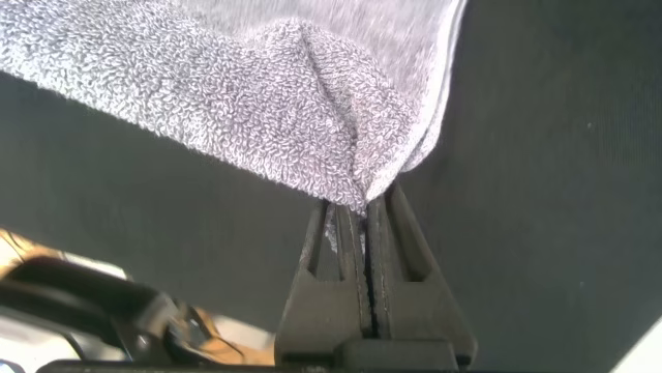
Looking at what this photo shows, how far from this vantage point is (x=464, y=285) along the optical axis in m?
0.285

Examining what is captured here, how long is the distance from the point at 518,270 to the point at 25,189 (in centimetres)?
40.9

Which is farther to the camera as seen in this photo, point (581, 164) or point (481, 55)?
point (581, 164)

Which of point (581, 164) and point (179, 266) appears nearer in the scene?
point (581, 164)

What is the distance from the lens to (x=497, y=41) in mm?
223

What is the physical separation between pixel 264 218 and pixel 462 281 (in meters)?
0.175

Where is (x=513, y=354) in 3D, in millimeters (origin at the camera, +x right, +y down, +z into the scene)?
(170, 152, 307)

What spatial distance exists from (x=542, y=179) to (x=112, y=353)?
0.424m

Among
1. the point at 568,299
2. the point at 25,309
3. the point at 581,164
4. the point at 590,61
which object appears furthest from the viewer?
the point at 25,309

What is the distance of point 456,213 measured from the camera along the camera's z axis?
0.264m

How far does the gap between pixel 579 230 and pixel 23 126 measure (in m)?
0.439

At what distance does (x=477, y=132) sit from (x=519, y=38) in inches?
2.57

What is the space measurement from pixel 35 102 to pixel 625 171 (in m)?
0.441

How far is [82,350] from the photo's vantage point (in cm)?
32.5

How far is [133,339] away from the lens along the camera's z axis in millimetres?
343

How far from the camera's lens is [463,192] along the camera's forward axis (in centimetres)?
25.8

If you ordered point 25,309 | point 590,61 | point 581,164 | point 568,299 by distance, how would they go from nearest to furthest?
1. point 590,61
2. point 581,164
3. point 568,299
4. point 25,309

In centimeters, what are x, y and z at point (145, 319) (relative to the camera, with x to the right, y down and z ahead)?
(-19.4, 13.7, 35.3)

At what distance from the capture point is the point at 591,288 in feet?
0.927

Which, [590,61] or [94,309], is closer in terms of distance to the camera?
[590,61]

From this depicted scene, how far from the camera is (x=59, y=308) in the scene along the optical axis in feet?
1.083

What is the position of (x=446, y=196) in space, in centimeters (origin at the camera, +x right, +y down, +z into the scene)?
(9.1, 0.5, 26.0)

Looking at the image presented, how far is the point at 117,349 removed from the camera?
336 mm
